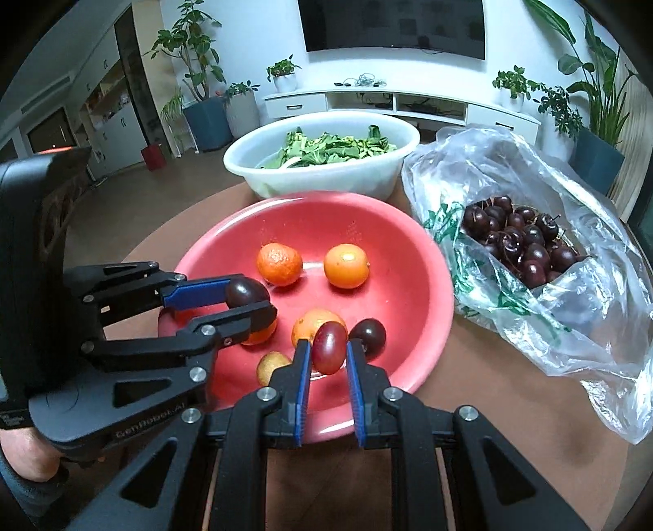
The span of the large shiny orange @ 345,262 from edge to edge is 36 mm.
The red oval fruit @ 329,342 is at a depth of 121 mm.
